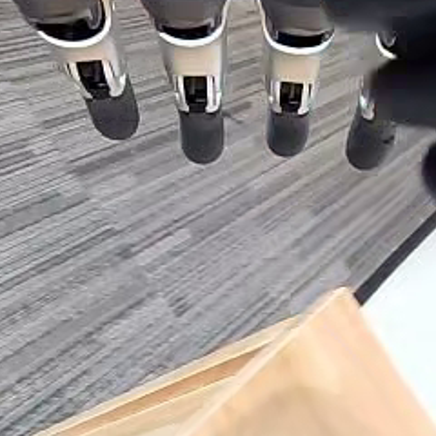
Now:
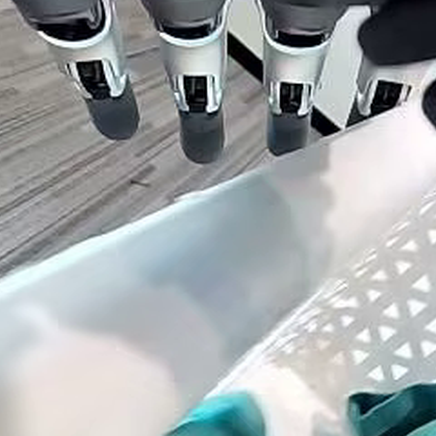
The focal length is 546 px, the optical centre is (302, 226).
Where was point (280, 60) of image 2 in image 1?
on the gripper
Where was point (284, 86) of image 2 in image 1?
on the gripper
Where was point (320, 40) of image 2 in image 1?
on the gripper
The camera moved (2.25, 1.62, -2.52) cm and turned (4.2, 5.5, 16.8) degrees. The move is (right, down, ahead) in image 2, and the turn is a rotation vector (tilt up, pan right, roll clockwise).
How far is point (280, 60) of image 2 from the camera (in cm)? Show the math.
In image 1: it moves with the camera, so can't triangulate
Depth: about 12.6 cm
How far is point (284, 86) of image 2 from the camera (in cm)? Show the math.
In image 1: it moves with the camera, so can't triangulate
Depth: about 13.7 cm
